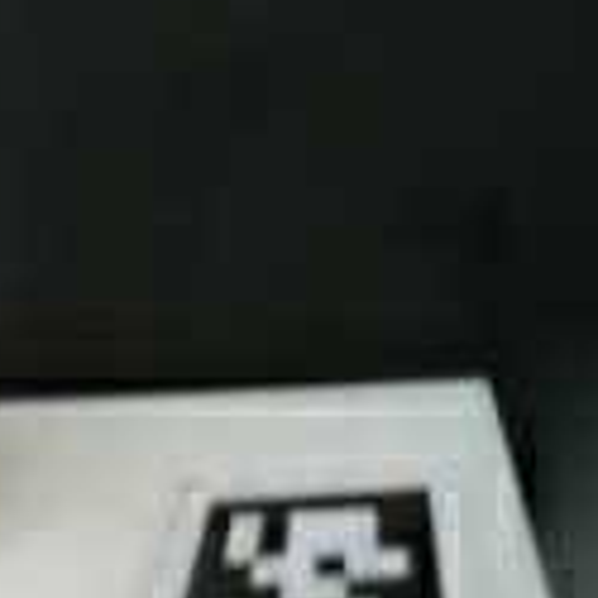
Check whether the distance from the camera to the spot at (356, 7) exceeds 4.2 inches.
No.
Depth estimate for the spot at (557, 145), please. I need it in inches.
3.3 inches.
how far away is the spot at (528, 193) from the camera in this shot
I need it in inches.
3.4 inches.
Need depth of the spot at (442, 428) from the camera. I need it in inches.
3.3 inches.
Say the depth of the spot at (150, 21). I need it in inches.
3.4 inches.
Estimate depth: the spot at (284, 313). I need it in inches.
3.5 inches.
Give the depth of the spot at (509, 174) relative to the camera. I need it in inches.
3.4 inches.
